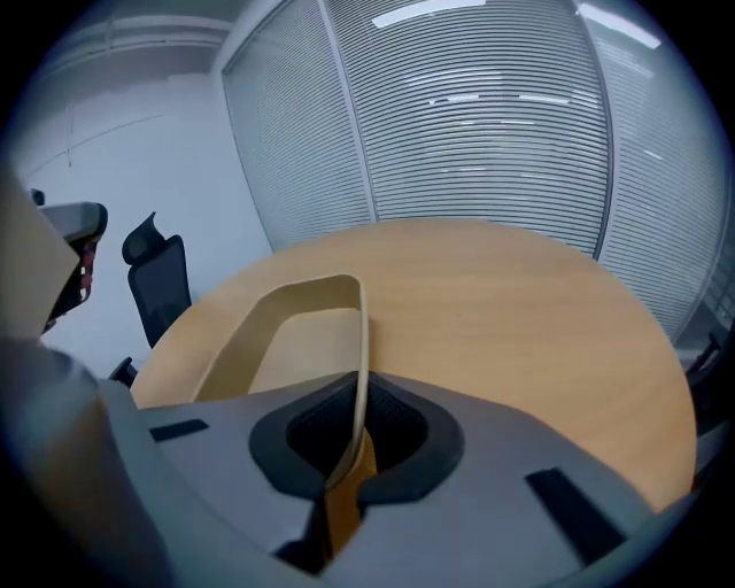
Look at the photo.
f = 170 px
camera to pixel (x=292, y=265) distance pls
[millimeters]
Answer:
468 mm
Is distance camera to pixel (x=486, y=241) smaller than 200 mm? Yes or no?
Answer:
no
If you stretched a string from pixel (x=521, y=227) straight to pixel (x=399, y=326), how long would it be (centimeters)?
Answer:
76.4 cm
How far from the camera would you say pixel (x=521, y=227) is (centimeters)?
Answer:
55.9 cm
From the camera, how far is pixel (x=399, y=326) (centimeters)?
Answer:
20.1 cm
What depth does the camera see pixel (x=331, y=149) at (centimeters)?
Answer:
74.6 cm
